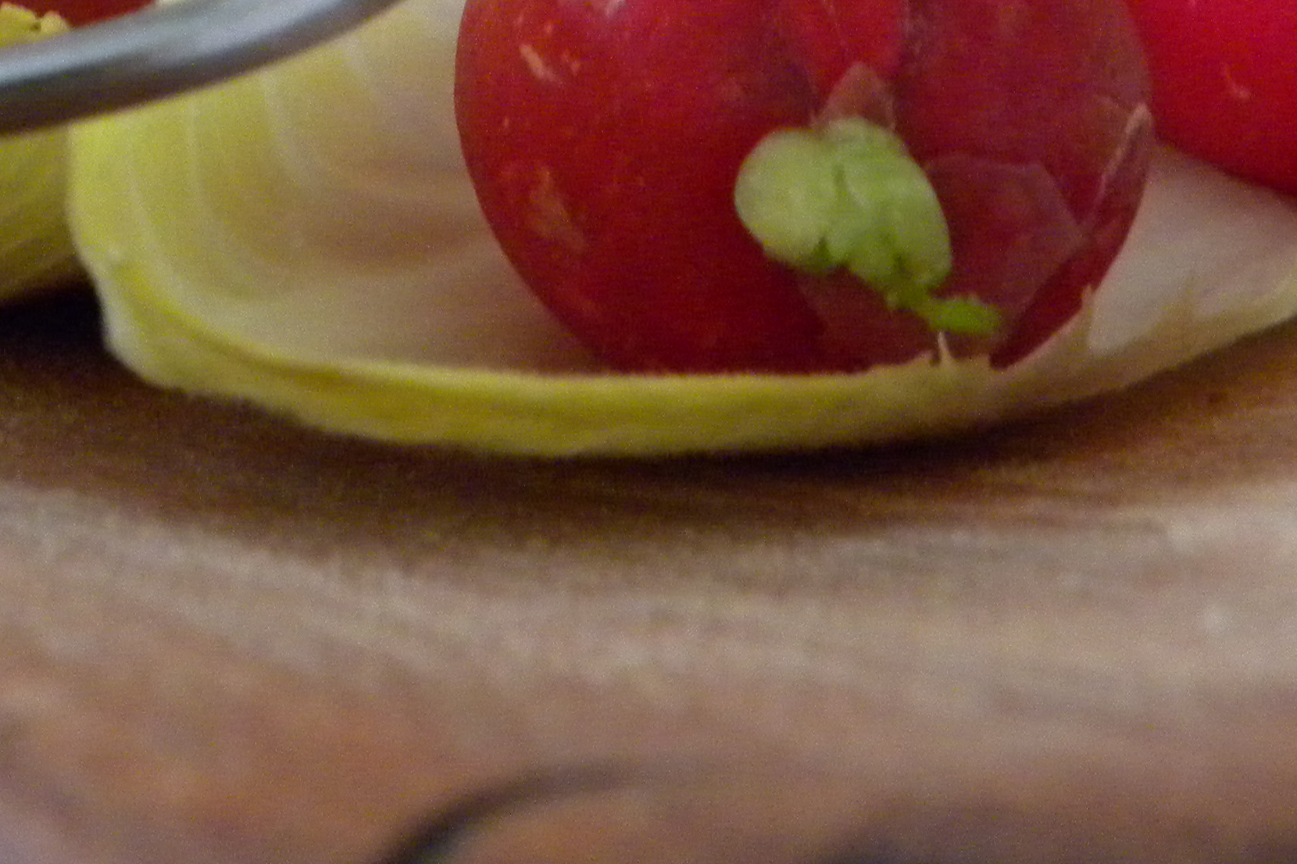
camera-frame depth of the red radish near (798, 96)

20.6 cm.

